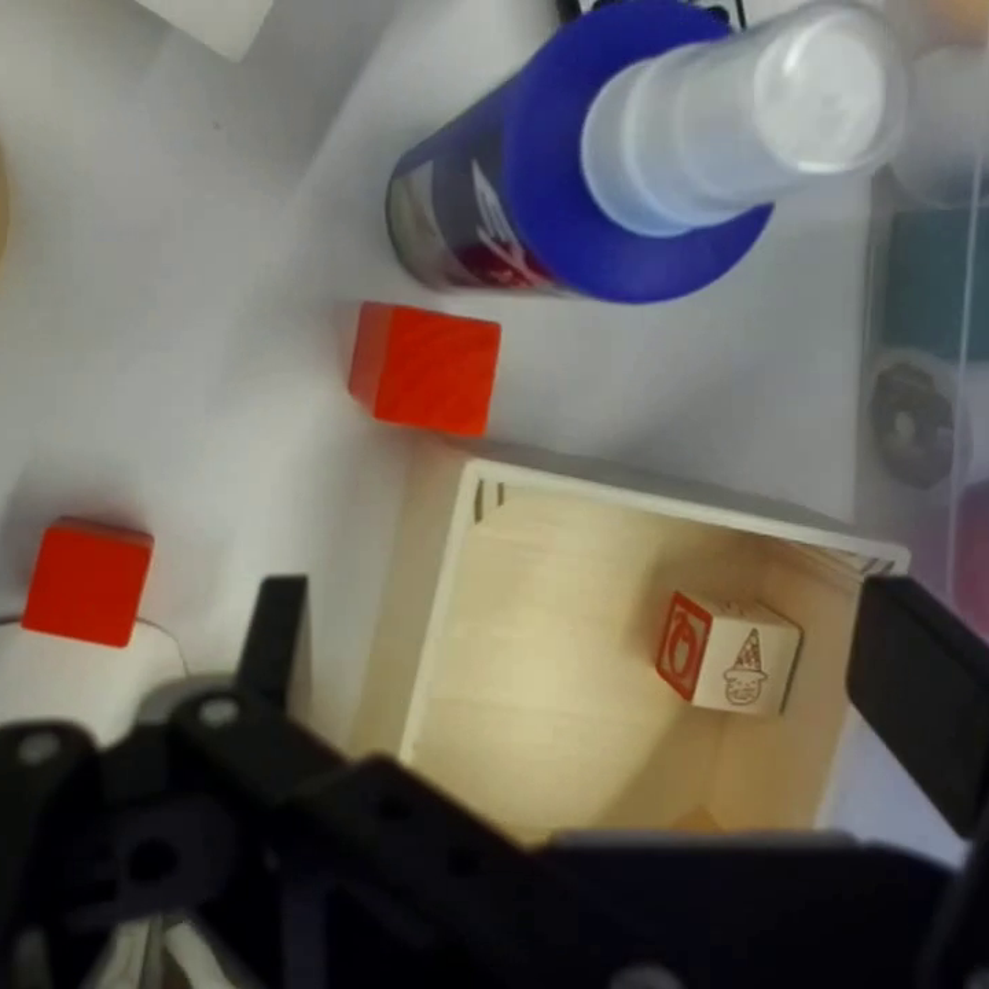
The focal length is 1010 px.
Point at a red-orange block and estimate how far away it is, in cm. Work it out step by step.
Location: (426, 352)
Edge pixels: (413, 425), (433, 312)
Span in pixels = sqrt((433 - 413)^2 + (425 - 312)^2) = 115 px
Actual span: about 2.9 cm
Depth = focal length * actual span / span in pixels = 1010 * 2.9 / 115 = 25.5 cm
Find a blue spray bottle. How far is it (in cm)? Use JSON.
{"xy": [591, 190], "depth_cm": 16.9}
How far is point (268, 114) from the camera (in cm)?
29.3
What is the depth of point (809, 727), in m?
0.315
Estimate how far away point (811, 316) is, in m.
0.334
